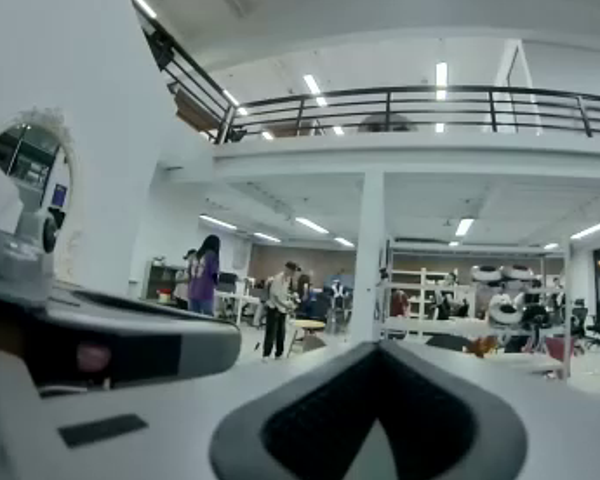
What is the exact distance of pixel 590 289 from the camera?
3.266 m

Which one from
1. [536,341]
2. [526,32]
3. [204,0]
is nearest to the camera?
[536,341]

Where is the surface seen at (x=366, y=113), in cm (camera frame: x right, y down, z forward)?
(81.2, -168.1, 313.7)

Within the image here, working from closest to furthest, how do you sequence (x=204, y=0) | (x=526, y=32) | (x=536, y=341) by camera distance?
1. (x=536, y=341)
2. (x=526, y=32)
3. (x=204, y=0)

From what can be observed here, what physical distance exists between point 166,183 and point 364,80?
4.150 metres

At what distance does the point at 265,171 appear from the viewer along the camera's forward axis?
355.3 cm

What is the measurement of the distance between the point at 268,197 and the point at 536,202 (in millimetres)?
4626

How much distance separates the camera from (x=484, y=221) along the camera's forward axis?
12.505 ft

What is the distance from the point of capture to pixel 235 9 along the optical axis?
384.0 cm

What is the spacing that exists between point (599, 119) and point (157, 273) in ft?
23.496

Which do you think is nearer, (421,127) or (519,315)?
(519,315)

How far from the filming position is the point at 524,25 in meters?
2.194

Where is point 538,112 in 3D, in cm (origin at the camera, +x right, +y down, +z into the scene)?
(303.8, -168.1, 220.5)

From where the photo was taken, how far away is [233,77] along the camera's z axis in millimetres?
5212

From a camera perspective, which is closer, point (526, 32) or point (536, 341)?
point (536, 341)

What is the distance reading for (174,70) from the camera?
3.194 meters

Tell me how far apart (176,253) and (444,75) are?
5961 millimetres

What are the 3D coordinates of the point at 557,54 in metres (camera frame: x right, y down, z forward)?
(3.797, -2.906, 2.101)

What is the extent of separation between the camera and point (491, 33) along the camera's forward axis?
8.426ft

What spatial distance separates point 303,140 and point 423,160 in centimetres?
155.2

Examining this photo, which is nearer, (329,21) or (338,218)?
(329,21)

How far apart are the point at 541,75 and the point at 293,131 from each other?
392.7 cm

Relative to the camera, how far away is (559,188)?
216.0cm
